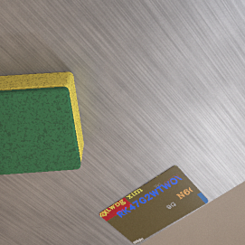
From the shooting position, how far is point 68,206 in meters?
0.31

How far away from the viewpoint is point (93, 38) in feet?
0.77

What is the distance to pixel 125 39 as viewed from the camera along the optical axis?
234mm

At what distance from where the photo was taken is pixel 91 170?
28.9 centimetres

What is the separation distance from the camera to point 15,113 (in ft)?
0.74

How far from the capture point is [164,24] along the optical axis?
0.23 metres

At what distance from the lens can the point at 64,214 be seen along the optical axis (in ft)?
1.03

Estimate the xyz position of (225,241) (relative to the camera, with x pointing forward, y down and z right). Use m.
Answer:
(1.710, 0.596, 0.519)

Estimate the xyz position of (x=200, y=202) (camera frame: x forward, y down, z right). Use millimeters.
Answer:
(308, 72, 70)

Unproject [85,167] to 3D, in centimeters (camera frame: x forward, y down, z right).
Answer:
(28.8, 3.7, -3.1)

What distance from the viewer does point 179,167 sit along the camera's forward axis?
0.29 metres

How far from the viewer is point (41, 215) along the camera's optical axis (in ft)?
1.03
